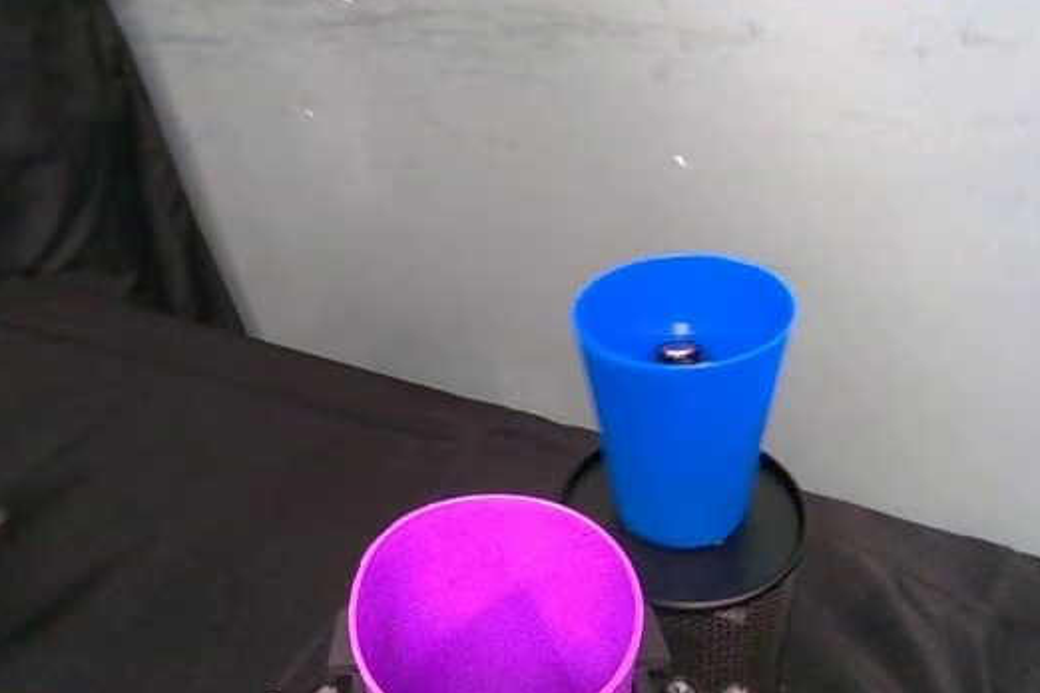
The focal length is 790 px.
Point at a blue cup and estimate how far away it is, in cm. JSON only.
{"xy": [682, 335], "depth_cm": 28.5}
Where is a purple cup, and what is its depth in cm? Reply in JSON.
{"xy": [495, 616], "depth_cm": 15.7}
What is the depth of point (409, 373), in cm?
101.2
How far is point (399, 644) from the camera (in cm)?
15.1
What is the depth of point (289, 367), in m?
0.571
